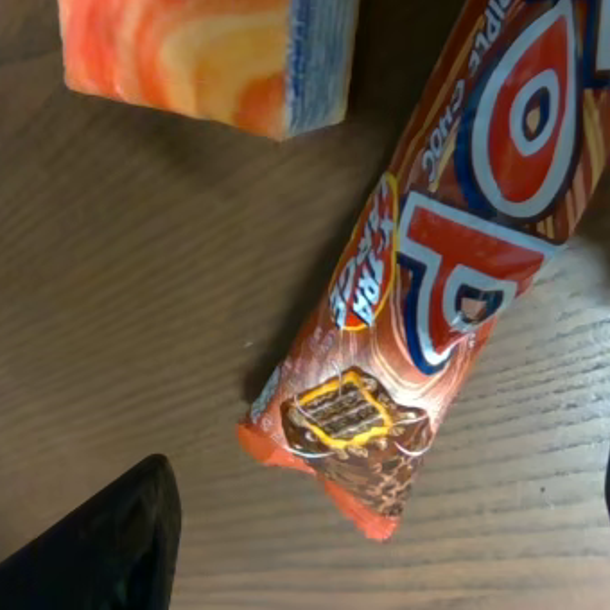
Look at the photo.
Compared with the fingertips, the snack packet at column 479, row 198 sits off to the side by 17 millimetres right.
